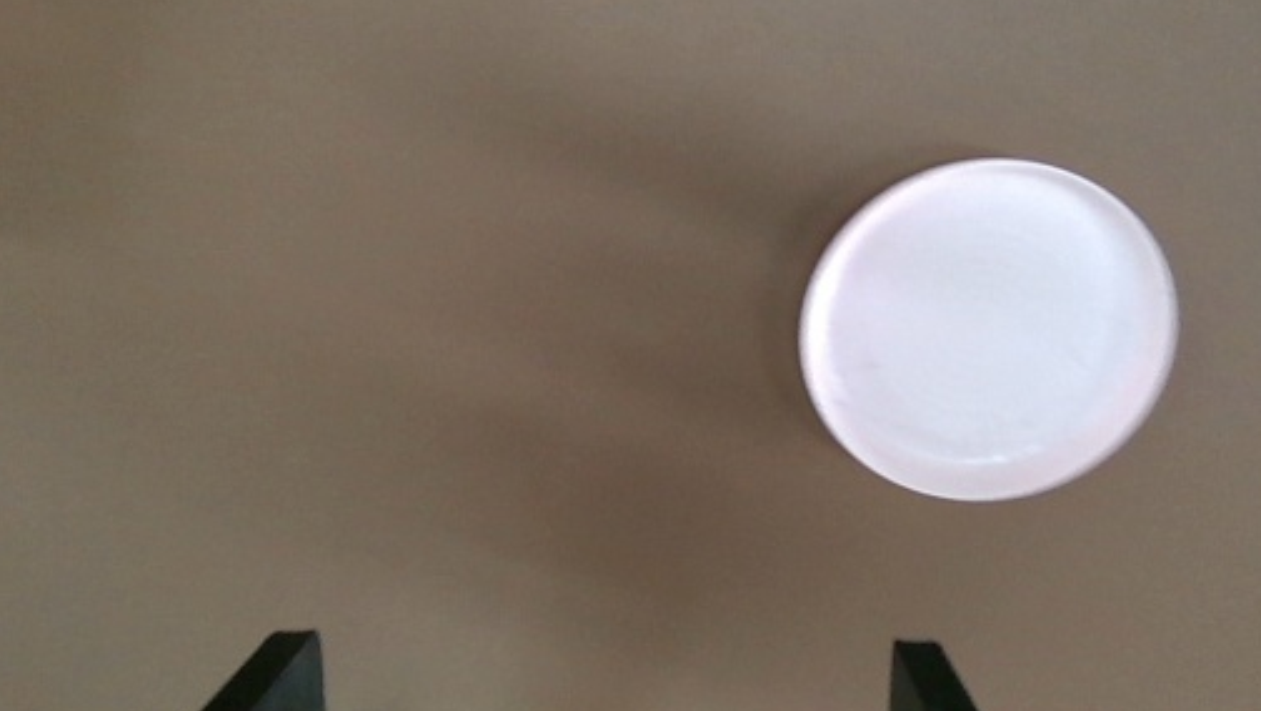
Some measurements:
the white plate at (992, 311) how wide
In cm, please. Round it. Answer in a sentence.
Measured across, the white plate at (992, 311) comes to 19 cm.
